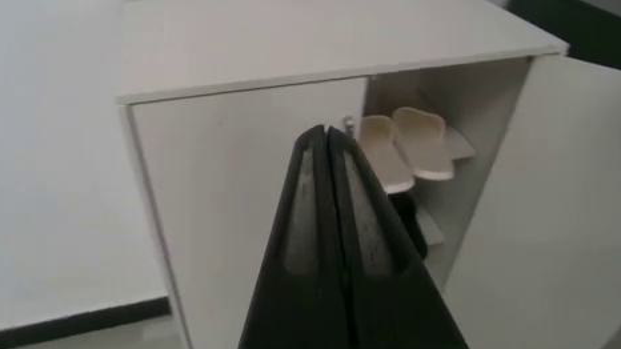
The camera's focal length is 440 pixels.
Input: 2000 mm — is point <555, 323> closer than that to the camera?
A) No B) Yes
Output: B) Yes
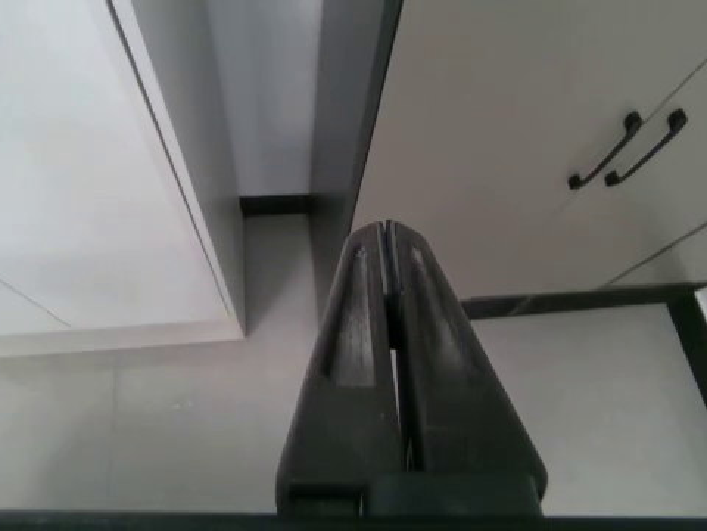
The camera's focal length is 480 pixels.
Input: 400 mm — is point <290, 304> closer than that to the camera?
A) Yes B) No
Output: B) No
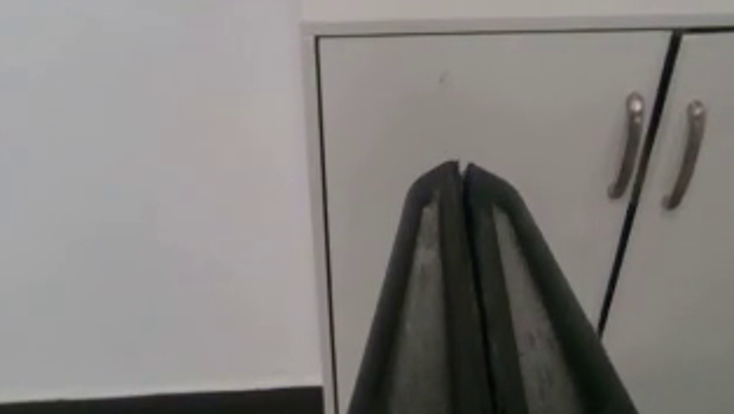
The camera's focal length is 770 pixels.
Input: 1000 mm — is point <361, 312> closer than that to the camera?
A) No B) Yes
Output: B) Yes
